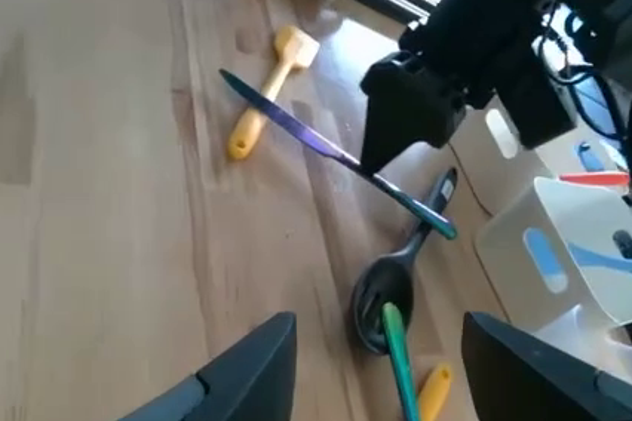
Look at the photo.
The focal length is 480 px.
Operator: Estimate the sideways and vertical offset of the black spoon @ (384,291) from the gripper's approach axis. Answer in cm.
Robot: right by 1.9 cm / down by 9.0 cm
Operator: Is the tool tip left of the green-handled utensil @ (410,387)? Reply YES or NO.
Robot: YES
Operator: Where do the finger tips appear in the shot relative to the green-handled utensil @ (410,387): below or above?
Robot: above
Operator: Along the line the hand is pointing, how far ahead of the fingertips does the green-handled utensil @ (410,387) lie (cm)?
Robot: approx. 15.5 cm
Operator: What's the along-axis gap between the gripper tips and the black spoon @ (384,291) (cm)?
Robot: approx. 20.3 cm
